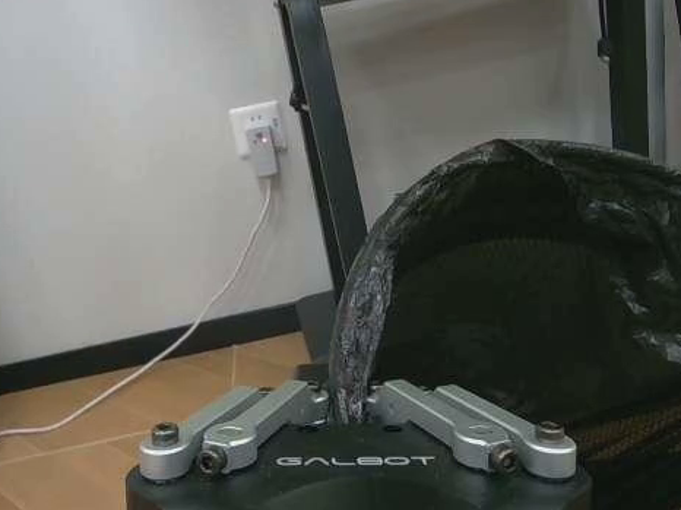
what is distance between the wall socket located at 249,117 and the spot at 409,85
[A] 28.6 cm
[B] 164.4 cm
[C] 91.8 cm
[D] 51.3 cm
A
What distance separates the wall socket located at 249,117 from the camera?
[A] 1013.9 cm
[B] 213.2 cm
[C] 97.8 cm
[D] 465.0 cm
C
Find the depth of the spot at 126,439.
[A] 40.2 cm
[B] 188.5 cm
[C] 408.0 cm
[D] 87.1 cm
D
Guess how far the spot at 294,198 is from the lens.
[A] 104.1 cm
[B] 172.0 cm
A
Is the spot at 352,219 nearer the camera than the spot at 409,85, or is it the reverse?
[A] the spot at 352,219
[B] the spot at 409,85
A
Tell me the distance between the spot at 151,313 and the spot at 136,200.
[A] 21.8 cm
[B] 47.1 cm
[C] 101.9 cm
A
Depth of the spot at 151,313 from the viewer?
[A] 32.6 cm
[B] 107.1 cm
[C] 18.0 cm
[D] 59.0 cm
B
Let me know the depth of the spot at 136,200.
[A] 31.2 cm
[B] 100.2 cm
[C] 55.9 cm
[D] 179.6 cm
B
